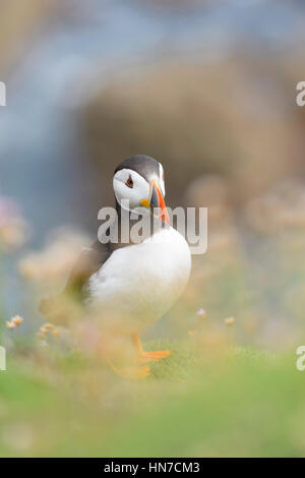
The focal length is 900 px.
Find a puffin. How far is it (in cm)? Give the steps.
Location: (134, 260)
Endpoints: (116, 370), (144, 155)
Apparent span = √((144 − 116)² + (370 − 155)²) = 217 px
Physical span ≈ 21.0 cm
Distance from the camera = focal length × physical span ÷ apparent span = 900 × 21.0 ÷ 217 = 87.1 cm
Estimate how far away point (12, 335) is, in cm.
88.6
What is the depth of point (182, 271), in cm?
87.0
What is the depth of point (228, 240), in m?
0.919
